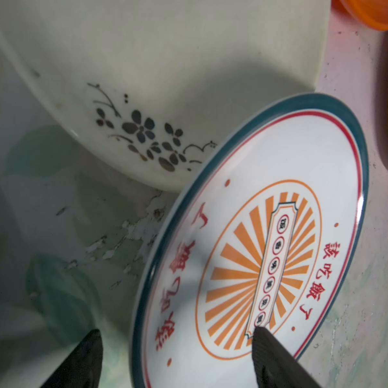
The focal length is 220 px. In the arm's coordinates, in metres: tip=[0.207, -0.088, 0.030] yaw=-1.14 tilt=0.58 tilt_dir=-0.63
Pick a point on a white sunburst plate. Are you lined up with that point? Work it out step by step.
White sunburst plate: pixel (262, 235)
Going straight down, the gripper lands at: (174, 338)
Gap right in the picture ≈ 0.059 m
Gap up in the picture ≈ 0.032 m
Picture right, in the arm's axes = (cos(yaw), sin(yaw)) = (cos(-1.14), sin(-1.14)) = (0.418, -0.909)
Picture up, in the arm's axes = (-sin(yaw), cos(yaw)) = (0.909, 0.418)
Move = gap right × picture right + gap up × picture up = 0.059 × (0.418, -0.909) + 0.032 × (0.909, 0.418) = (0.054, -0.040) m
Goal = tip + move = (0.207, -0.088) + (0.054, -0.040) = (0.261, -0.128) m
Length of the move = √(0.054² + (-0.040)²) = 0.067 m
Lined up (within 0.02 m)? 0.067 ≥ 0.02, so no
